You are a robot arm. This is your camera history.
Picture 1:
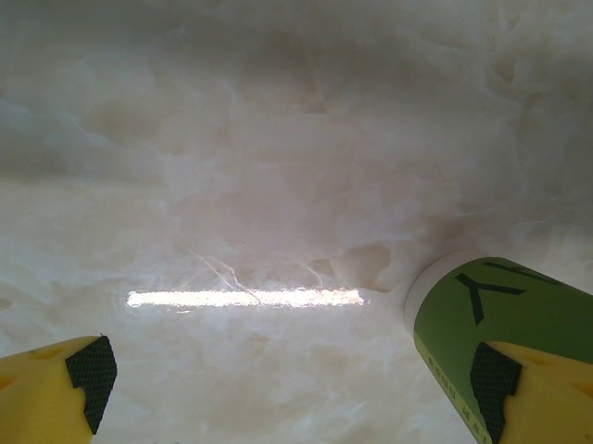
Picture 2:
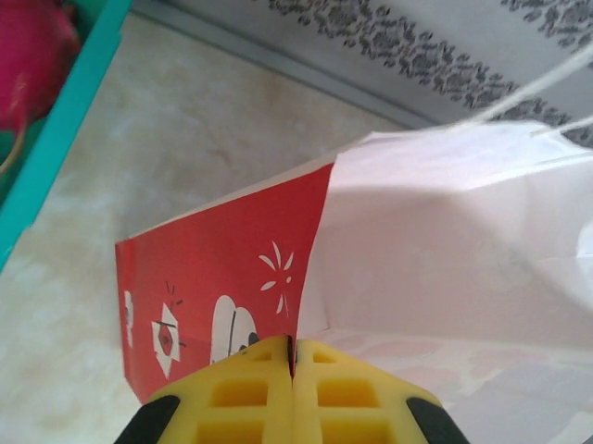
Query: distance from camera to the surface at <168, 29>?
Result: 0.363m
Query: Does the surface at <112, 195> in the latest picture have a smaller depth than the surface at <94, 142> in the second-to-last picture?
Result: No
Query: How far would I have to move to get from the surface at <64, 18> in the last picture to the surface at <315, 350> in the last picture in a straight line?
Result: 0.291m
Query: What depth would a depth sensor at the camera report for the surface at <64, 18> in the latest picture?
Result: 0.251m
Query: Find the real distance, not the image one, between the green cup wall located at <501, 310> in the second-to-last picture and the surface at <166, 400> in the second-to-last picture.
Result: 0.153m
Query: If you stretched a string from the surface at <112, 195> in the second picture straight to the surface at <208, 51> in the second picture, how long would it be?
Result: 0.181m
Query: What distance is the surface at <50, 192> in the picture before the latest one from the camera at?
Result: 0.130m
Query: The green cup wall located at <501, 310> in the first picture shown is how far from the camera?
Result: 0.136m
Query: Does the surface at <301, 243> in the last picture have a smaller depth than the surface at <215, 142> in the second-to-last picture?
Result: Yes
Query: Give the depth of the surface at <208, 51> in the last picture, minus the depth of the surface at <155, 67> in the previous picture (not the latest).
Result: 0.255m
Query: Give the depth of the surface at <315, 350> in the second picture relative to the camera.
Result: 0.084m
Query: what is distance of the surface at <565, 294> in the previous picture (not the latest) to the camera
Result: 0.131m
